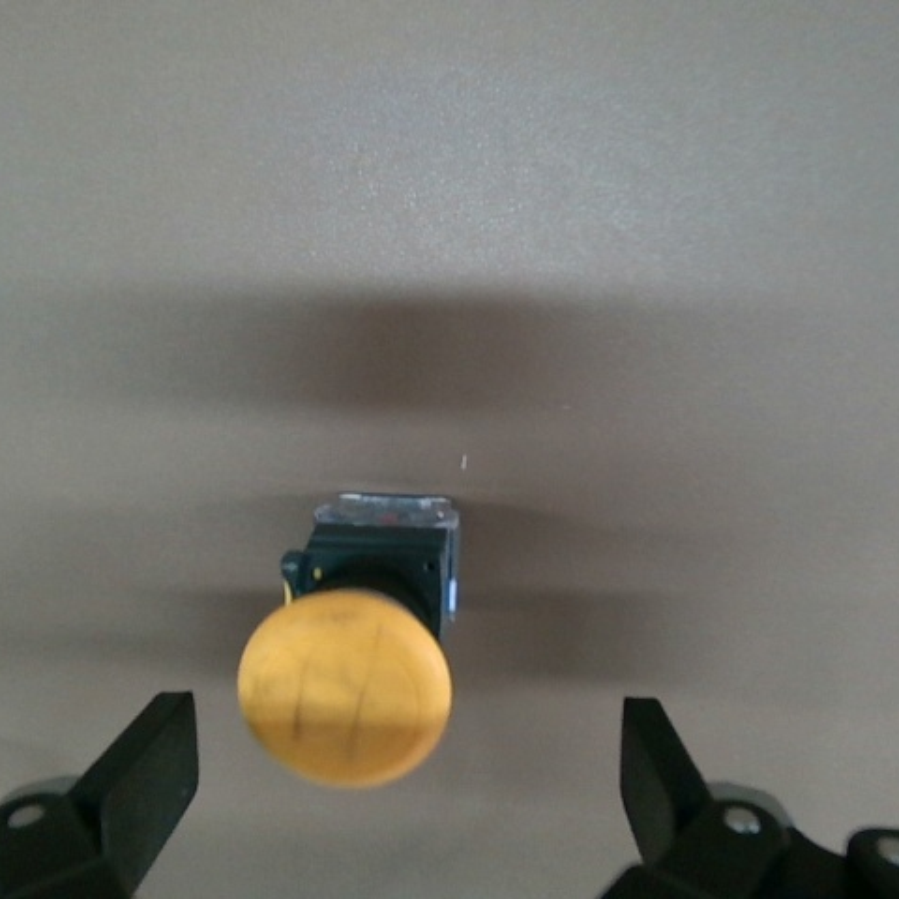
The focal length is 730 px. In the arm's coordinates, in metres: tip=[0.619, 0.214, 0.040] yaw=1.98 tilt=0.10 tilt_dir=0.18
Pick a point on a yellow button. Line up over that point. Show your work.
Yellow button: pixel (347, 690)
Where the gripper would land: (427, 631)
Gap right in the image ≈ -0.009 m
Gap up in the image ≈ 0.027 m (measured in the arm's xy plane; from this camera angle, the point appears below the landing spot)
Image right, in the arm's axes = (cos(yaw), sin(yaw)) = (cos(1.98), sin(1.98)) = (-0.398, 0.917)
Image up, in the arm's axes = (-sin(yaw), cos(yaw)) = (-0.917, -0.398)
Move = gap right × image right + gap up × image up = -0.009 × (-0.398, 0.917) + 0.027 × (-0.917, -0.398) = (-0.021, -0.019) m
Goal = tip + move = (0.619, 0.214) + (-0.021, -0.019) = (0.598, 0.195) m
Length of the move = √((-0.021)² + (-0.019)²) = 0.028 m
Lined up already (within 0.02 m)? 0.028 ≥ 0.02, so no
